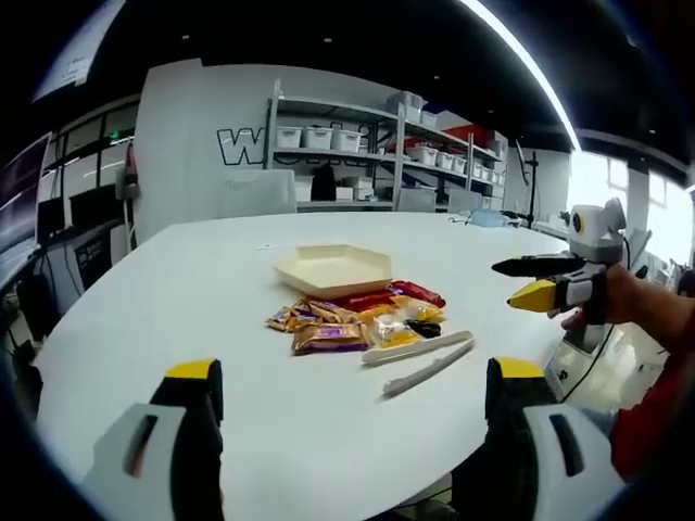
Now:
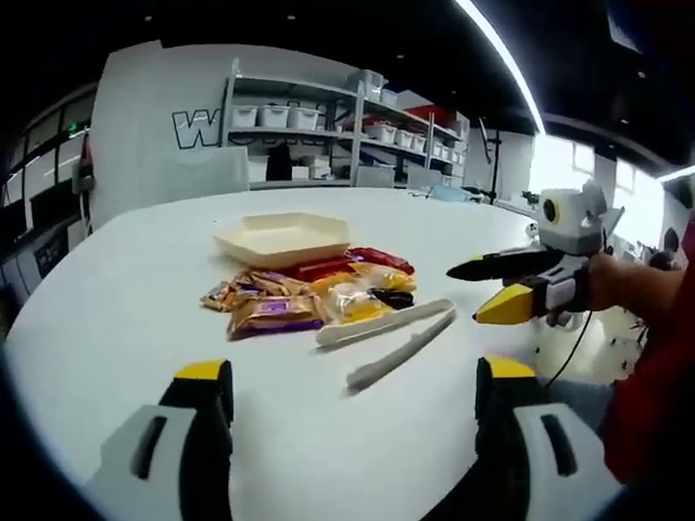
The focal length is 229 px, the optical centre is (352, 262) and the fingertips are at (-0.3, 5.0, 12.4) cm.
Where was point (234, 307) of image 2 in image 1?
[296, 330]
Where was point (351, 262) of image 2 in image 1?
[392, 295]
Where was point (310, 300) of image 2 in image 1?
[357, 327]
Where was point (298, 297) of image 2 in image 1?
[348, 325]
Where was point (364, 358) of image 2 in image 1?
[396, 374]
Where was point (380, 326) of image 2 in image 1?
[412, 350]
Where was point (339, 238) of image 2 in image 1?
[383, 272]
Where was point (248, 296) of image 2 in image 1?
[308, 322]
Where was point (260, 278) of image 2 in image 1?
[316, 306]
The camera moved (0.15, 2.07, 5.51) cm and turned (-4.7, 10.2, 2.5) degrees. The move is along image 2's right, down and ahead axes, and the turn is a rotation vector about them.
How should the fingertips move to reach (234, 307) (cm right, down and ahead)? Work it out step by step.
Match in image 1: (296, 330)
Lens distortion: too large to triangulate
Depth ≈ 18.8 cm
Right of the camera ≈ -11.0 cm
Down from the camera ≈ 4.2 cm
Offset = (right, down, depth) - fingertips = (-11.0, 4.2, 18.8) - (-0.3, 5.0, 12.4) = (-10.7, -0.8, 6.4) cm
Would closing now pinch that exact spot? no
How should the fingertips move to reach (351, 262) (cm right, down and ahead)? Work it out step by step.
Match in image 1: (392, 295)
Lens distortion: too large to triangulate
Depth ≈ 28.6 cm
Right of the camera = (x - centre x) × depth / focal length = (351 - 352) × 28.6 / 229 = -0.1 cm
Down from the camera = (y - centre y) × depth / focal length = (262 - 262) × 28.6 / 229 = 0.0 cm
Offset = (right, down, depth) - fingertips = (-0.1, 0.0, 28.6) - (-0.3, 5.0, 12.4) = (0.2, -5.0, 16.2) cm
Would closing now pinch that exact spot? no
